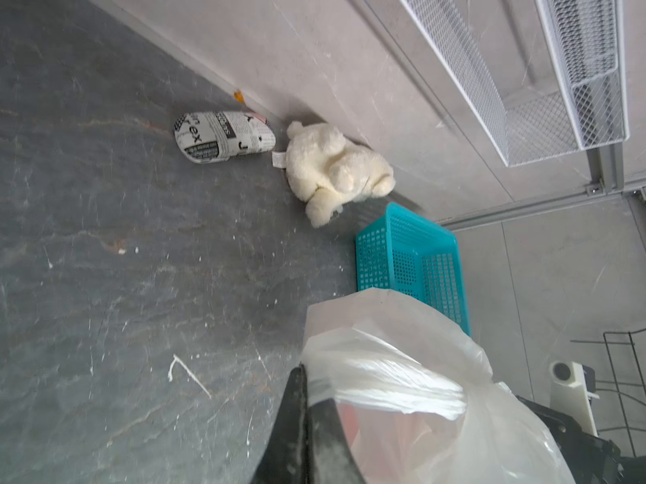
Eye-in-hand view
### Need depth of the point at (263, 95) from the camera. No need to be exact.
47 cm

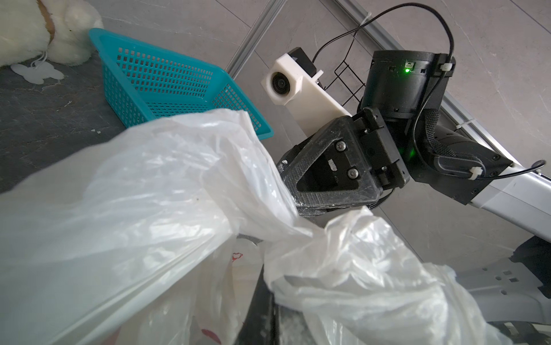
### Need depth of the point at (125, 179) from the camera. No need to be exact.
5 cm

